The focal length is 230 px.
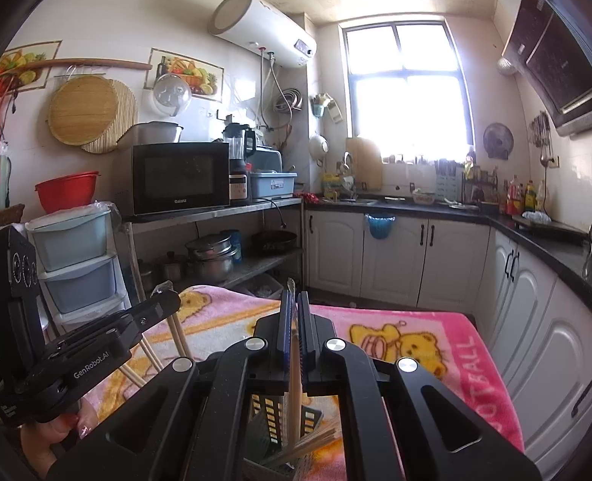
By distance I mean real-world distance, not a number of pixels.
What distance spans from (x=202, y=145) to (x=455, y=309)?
1.678 m

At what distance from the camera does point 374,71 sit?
171.9 centimetres

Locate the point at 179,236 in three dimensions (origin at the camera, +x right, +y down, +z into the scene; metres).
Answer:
(-0.668, -0.025, 1.217)

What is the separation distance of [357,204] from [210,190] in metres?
0.950

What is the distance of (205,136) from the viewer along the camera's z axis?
1.279 metres

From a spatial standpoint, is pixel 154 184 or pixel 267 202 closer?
pixel 154 184

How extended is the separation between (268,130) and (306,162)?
422mm

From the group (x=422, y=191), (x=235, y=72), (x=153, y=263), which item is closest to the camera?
(x=153, y=263)

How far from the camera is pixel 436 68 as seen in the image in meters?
1.390

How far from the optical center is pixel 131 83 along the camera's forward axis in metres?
0.774

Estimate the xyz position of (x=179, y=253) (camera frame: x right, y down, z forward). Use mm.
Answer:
(-667, 75, 1218)

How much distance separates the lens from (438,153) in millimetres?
1590

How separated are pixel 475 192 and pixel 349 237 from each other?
1.069 metres

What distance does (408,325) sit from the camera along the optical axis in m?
0.470

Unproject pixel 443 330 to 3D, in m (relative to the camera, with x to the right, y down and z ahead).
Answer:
(0.339, 0.206, 0.427)

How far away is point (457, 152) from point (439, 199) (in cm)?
46.9

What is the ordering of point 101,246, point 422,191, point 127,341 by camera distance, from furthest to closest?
point 422,191
point 101,246
point 127,341

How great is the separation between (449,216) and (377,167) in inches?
34.09

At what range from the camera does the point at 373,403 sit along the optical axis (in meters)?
0.050

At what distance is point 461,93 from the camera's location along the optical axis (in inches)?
52.68

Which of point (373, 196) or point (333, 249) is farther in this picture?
point (373, 196)

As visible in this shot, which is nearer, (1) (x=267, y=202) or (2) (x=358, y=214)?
(1) (x=267, y=202)

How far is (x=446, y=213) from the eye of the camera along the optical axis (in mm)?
1159
